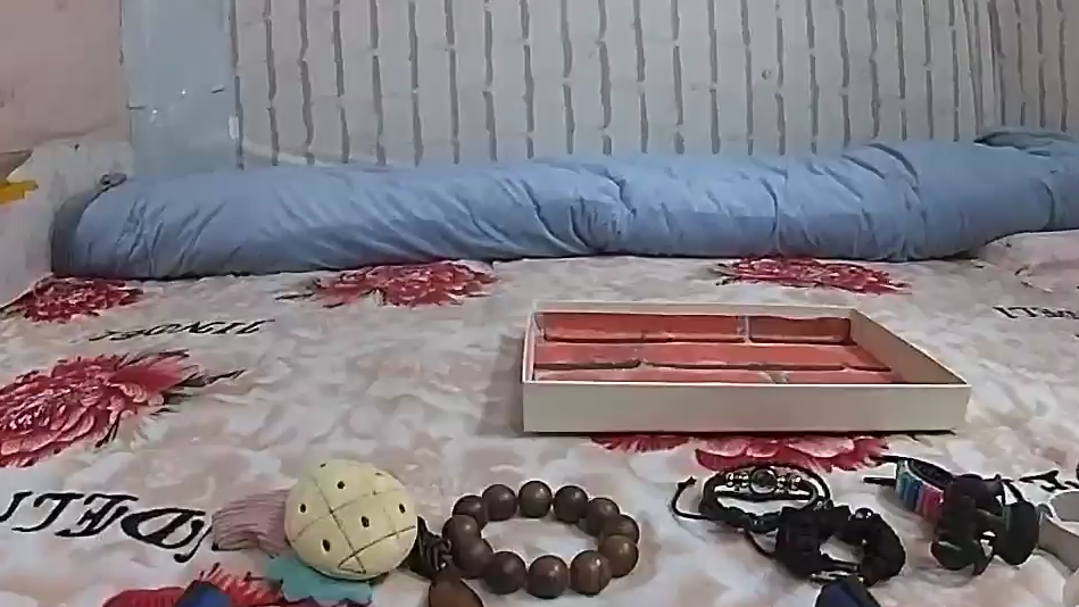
(1) Would the cream ball charm get closer to the centre if the camera's view shifted left?
A. no
B. yes
Solution: B. yes
(2) If this photo were flipped horizontally, which side would the cream ball charm be on, right or left?
A. left
B. right
Solution: B. right
